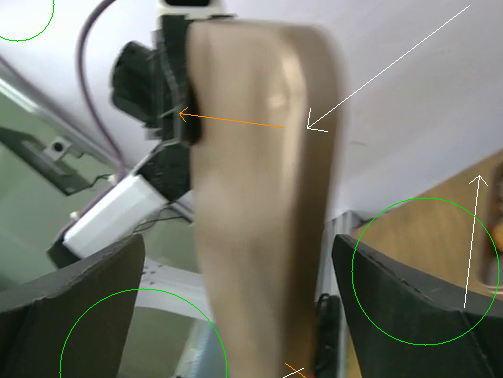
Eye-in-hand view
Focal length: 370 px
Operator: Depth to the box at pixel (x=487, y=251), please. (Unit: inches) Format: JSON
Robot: {"result_in": 17.6}
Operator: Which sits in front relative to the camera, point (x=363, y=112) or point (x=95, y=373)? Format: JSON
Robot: {"result": "point (x=95, y=373)"}
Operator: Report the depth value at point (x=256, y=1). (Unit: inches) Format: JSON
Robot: {"result_in": 22.4}
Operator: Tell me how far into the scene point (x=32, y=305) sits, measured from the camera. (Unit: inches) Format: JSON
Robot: {"result_in": 2.9}
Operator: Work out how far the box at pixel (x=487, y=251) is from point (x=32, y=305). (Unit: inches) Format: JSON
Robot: {"result_in": 19.6}
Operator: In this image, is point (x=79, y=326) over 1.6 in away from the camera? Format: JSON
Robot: {"result": true}
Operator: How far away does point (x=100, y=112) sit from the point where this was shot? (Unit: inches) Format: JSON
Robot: {"result_in": 29.4}
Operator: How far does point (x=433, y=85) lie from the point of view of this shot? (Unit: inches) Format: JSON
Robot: {"result_in": 23.1}
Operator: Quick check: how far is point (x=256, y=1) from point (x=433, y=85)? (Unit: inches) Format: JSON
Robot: {"result_in": 12.2}
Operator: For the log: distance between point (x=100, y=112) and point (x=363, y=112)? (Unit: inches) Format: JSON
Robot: {"result_in": 20.5}
